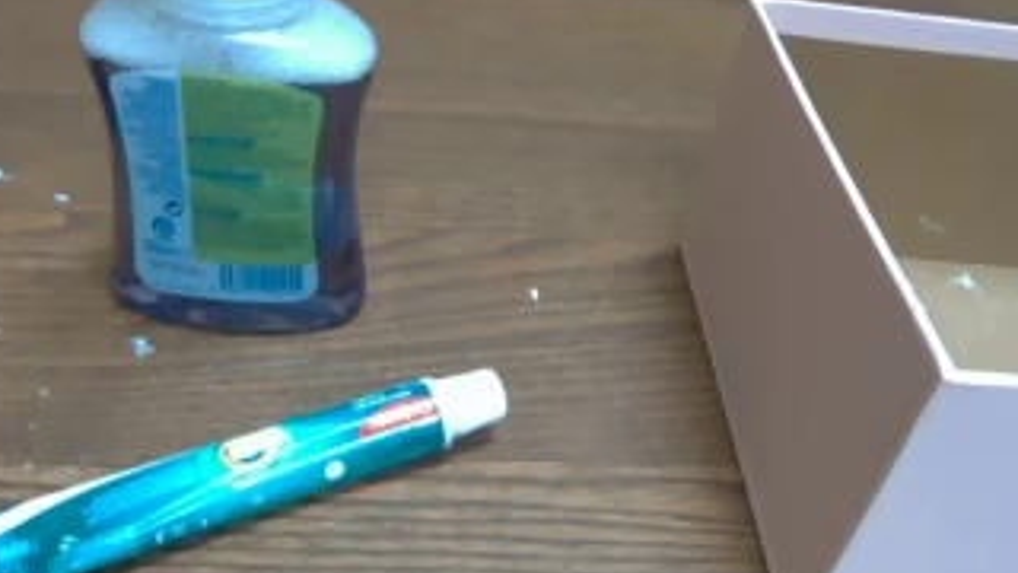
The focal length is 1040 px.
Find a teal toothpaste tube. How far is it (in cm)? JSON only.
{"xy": [106, 523], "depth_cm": 26.6}
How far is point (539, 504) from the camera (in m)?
0.307
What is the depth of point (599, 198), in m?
0.432
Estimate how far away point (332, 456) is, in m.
0.288
